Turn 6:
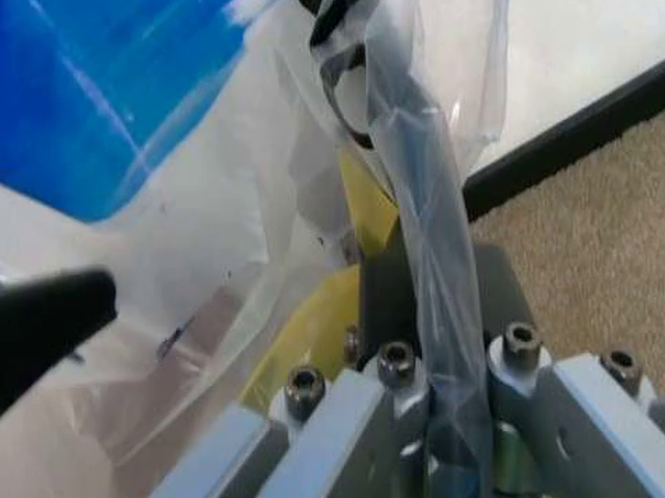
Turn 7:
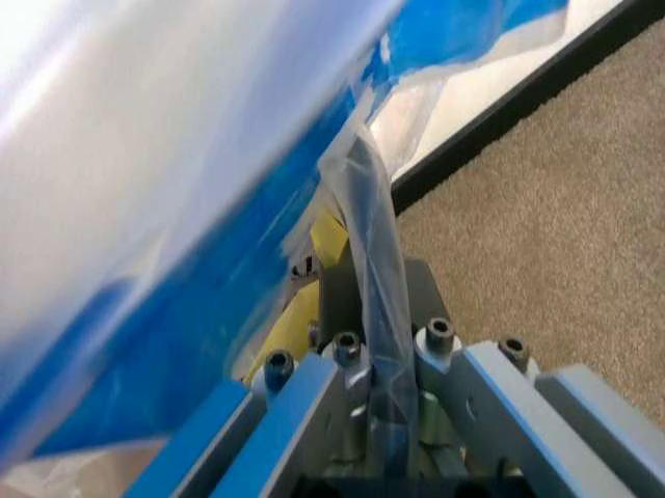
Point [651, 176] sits 38.0 centimetres from the camera.
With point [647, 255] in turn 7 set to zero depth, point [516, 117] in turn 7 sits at 12.4 centimetres.
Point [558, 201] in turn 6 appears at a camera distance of 48.7 centimetres.
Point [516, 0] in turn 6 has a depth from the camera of 39.1 centimetres.
